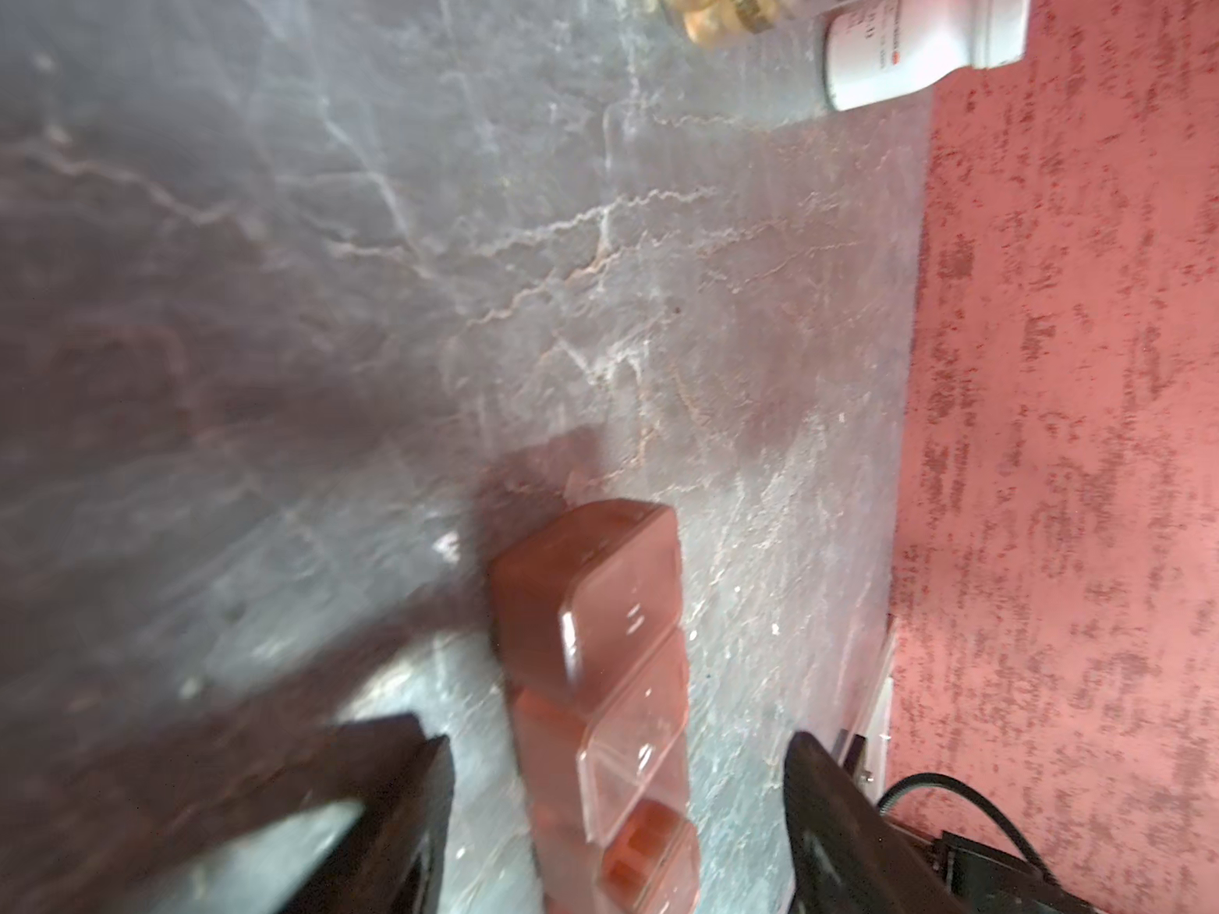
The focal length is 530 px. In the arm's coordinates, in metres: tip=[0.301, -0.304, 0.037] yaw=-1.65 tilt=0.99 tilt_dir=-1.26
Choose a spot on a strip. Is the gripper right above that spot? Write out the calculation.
Strip: at (605, 689)
Going straight down, the gripper lands at: (578, 752)
Gap right in the image ≈ 0.005 m
Gap up in the image ≈ 0.010 m
Image right, in the arm's axes = (cos(yaw), sin(yaw)) = (cos(-1.65), sin(-1.65)) = (-0.079, -0.997)
Image up, in the arm's axes = (-sin(yaw), cos(yaw)) = (0.997, -0.079)
Move = gap right × image right + gap up × image up = 0.005 × (-0.079, -0.997) + 0.010 × (0.997, -0.079) = (0.010, -0.006) m
Target = tip + move = (0.301, -0.304) + (0.010, -0.006) = (0.311, -0.310) m
Distance to move = √(0.010² + (-0.006)²) = 0.012 m
Lined up (within 0.02 m)? 0.012 < 0.02, so yes
